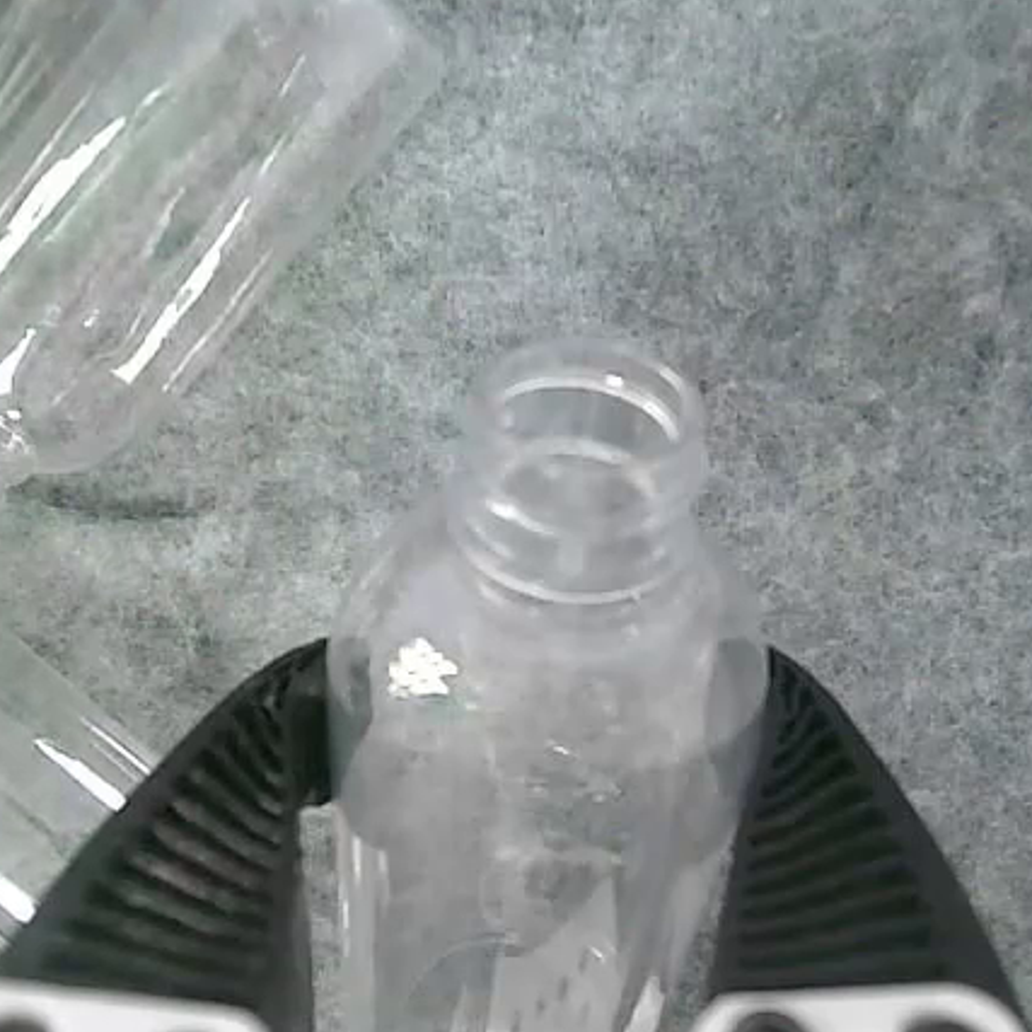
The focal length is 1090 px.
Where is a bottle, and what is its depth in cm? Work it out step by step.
Pixel: (262, 71)
Edges: (22, 147), (238, 322)
Size in pixels = √((238 − 22)² + (322 − 147)²) = 278 px
Actual size ≈ 4.9 cm
Depth = focal length × actual size / size in pixels = 1090 × 4.9 / 278 = 19.2 cm
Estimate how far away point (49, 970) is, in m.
0.079
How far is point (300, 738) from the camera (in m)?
0.115
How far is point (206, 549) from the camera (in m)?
0.202
